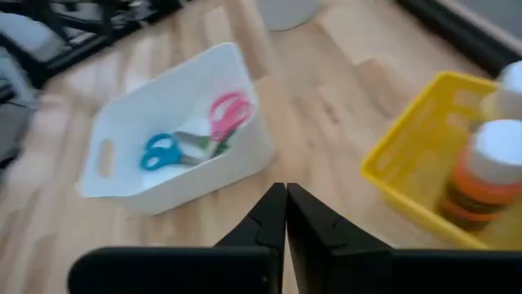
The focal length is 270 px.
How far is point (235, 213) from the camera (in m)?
0.276
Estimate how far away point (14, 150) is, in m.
0.530
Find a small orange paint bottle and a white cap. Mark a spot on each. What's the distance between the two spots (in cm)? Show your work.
Small orange paint bottle: pixel (484, 184), depth ≈ 14.1 cm
White cap: pixel (493, 158), depth ≈ 12.7 cm
Gap in the image plane ≈ 1.7 cm
Depth gap = 14.1 − 12.7 = 1.4 cm
Distance = √(gap in the image plane² + depth gap²) = √(1.7² + 1.4²) = 2.2 cm
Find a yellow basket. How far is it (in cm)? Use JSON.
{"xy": [406, 166], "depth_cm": 22.8}
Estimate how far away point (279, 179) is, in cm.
27.9
